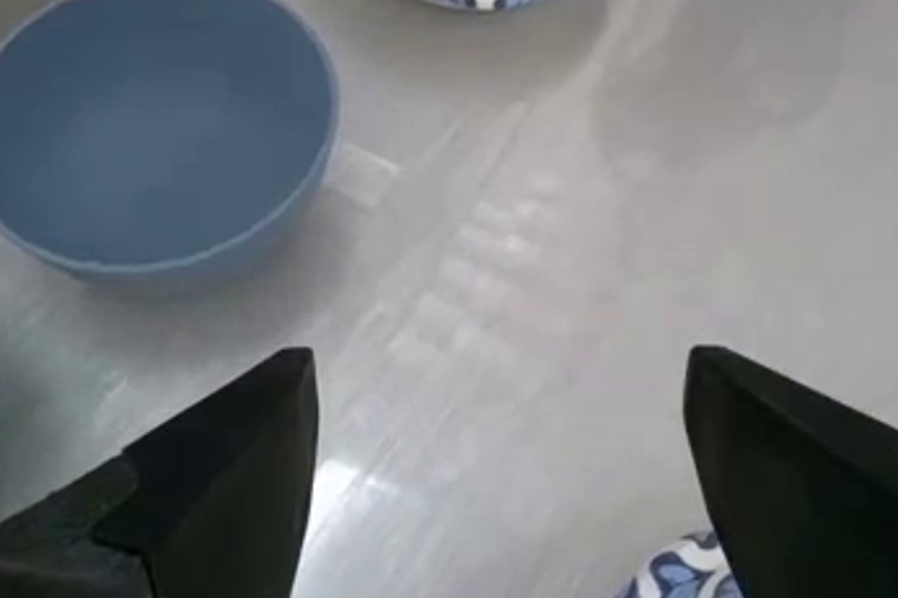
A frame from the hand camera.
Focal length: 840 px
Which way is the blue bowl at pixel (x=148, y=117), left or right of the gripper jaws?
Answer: Left.
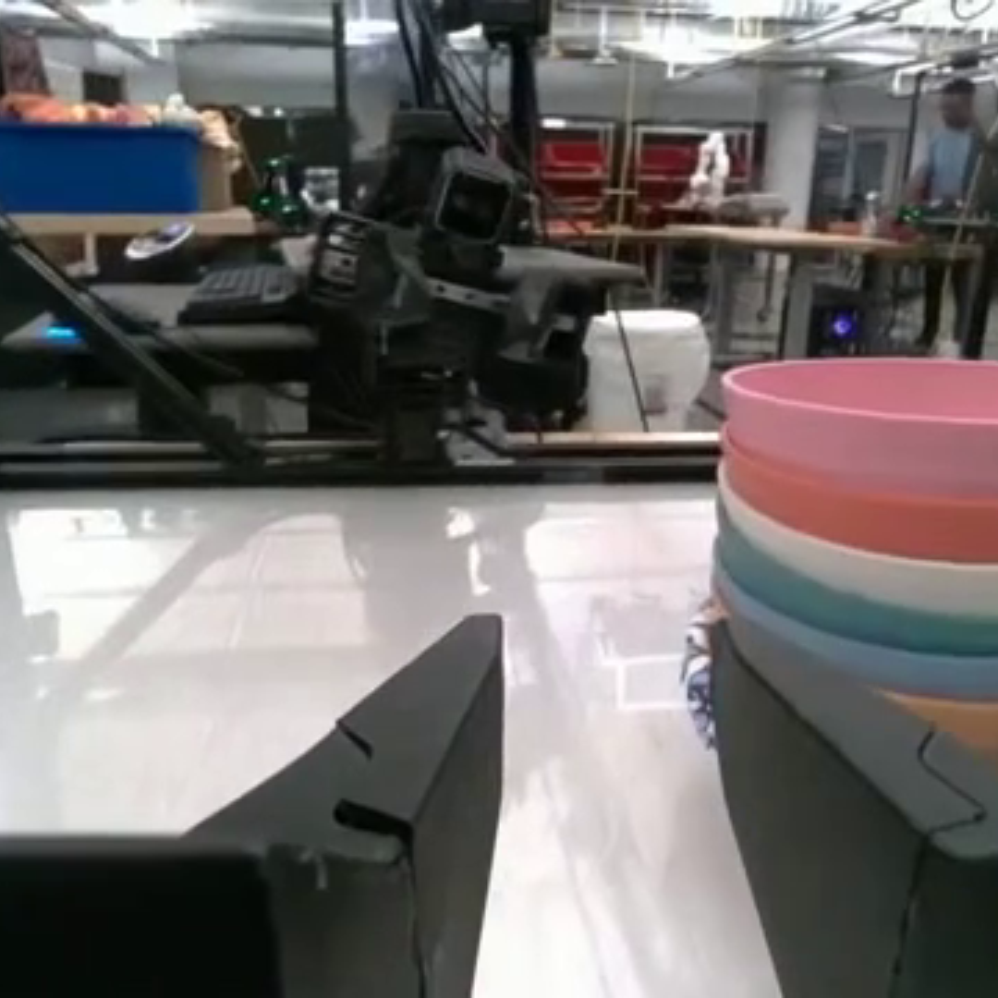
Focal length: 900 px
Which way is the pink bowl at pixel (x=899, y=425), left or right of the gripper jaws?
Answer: Right.
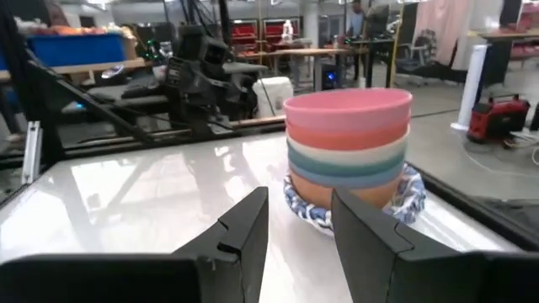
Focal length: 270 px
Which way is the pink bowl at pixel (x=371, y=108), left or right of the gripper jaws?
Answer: Right.
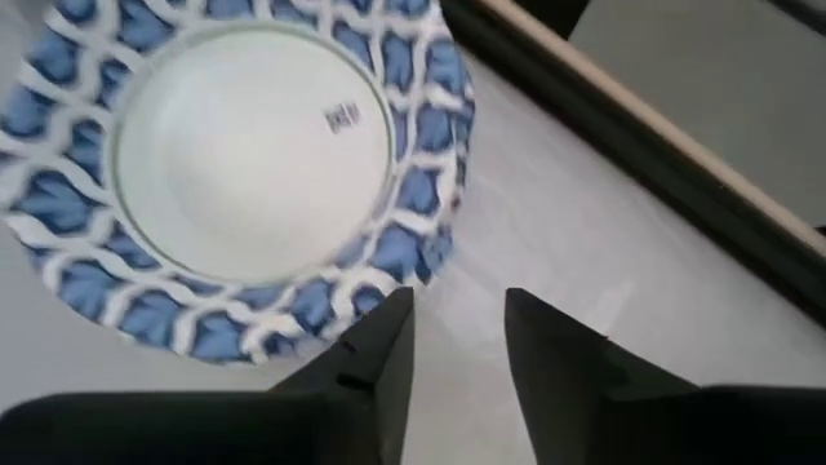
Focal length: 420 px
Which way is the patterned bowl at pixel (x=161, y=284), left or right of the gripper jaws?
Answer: Left.
